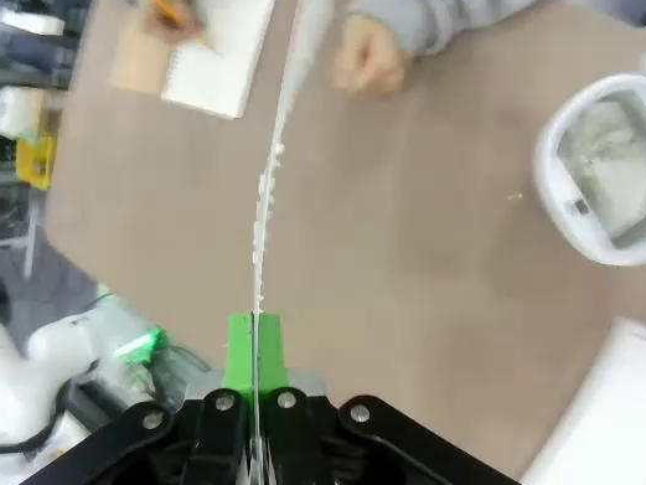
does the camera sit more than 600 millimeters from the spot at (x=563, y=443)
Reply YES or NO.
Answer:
NO
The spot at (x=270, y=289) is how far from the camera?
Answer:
about 579 millimeters
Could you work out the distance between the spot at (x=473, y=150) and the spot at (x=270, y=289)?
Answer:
about 302 millimeters
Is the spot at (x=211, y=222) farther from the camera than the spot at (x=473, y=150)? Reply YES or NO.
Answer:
YES
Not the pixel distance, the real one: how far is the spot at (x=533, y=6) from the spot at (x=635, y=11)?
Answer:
about 1023 millimeters
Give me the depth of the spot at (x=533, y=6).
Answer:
about 397 millimeters
